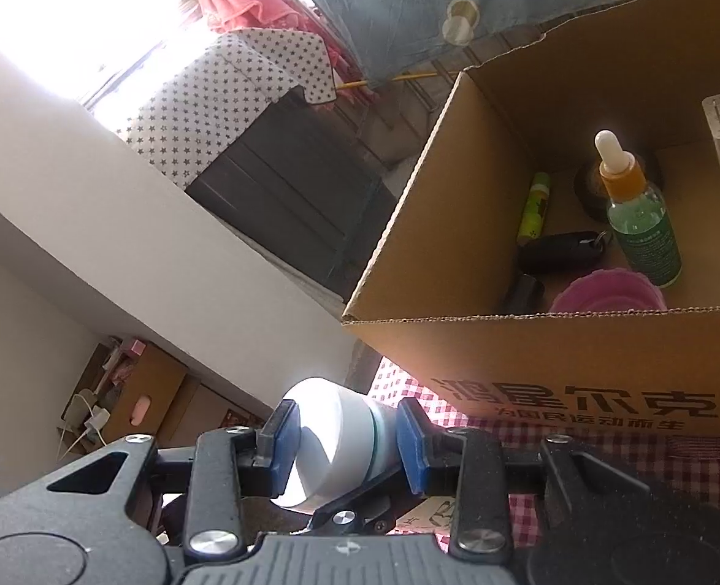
Question: How far back from the lens is the point at (322, 313)? Report lengths in millimeters. No need to be exact.
Answer: 1110 millimetres

Question: Report the depth value at the point at (132, 252). Report lengths in millimeters. No need to be exact.
Answer: 807 millimetres

Question: How far is the point at (132, 252) located from the point at (206, 379)? Report lengths in millimeters. No need to be exact.
Answer: 333 millimetres

